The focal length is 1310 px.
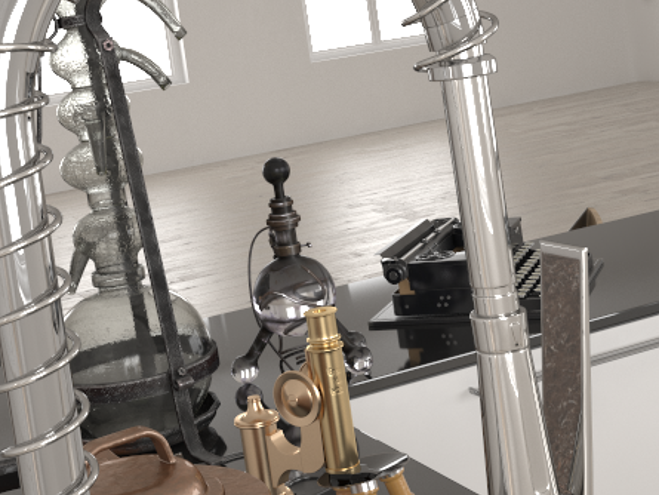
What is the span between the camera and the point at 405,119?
1397 cm

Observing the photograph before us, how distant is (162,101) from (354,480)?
12.1 m

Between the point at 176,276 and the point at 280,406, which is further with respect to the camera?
the point at 176,276

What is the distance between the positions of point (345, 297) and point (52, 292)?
6.49 ft

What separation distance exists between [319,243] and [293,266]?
19.8 ft

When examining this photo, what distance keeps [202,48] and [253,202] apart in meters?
3.47

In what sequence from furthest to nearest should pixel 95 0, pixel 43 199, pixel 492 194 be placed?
pixel 95 0 → pixel 492 194 → pixel 43 199

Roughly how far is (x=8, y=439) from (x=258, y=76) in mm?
11597

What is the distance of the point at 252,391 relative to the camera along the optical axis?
6.10 ft

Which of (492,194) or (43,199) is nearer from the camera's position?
(43,199)

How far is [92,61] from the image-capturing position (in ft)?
5.24

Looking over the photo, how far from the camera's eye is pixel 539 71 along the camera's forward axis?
14623 millimetres

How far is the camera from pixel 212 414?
1684 mm

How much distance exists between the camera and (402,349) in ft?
6.46

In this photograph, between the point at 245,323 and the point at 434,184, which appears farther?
the point at 434,184

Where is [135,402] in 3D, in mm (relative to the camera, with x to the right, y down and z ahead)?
(-234, 184, 1614)

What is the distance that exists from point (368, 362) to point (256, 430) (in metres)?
0.83

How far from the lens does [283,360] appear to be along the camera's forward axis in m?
1.90

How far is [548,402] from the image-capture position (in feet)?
1.56

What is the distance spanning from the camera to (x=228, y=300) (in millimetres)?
6691

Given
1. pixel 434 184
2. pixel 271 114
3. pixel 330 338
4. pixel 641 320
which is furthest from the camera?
pixel 271 114

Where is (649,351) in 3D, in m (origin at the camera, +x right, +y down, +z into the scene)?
(0.48, 0.15, 2.04)

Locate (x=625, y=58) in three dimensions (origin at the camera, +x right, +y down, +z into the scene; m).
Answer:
(3.40, -2.17, 15.10)
